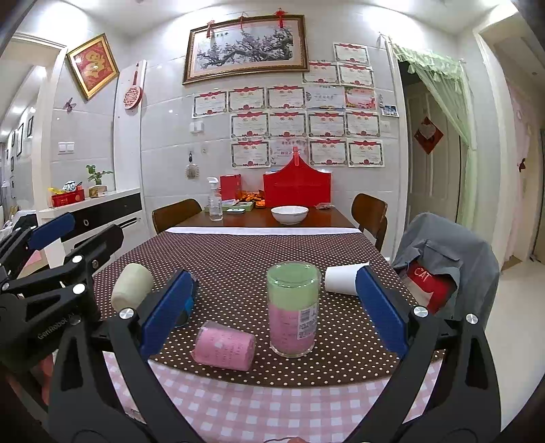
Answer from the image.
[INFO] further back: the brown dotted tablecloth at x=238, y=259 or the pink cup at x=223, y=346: the brown dotted tablecloth
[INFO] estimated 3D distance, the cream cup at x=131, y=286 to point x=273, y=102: 1394 millimetres
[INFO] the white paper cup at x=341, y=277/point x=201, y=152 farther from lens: point x=201, y=152
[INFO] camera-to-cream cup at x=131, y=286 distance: 314 millimetres
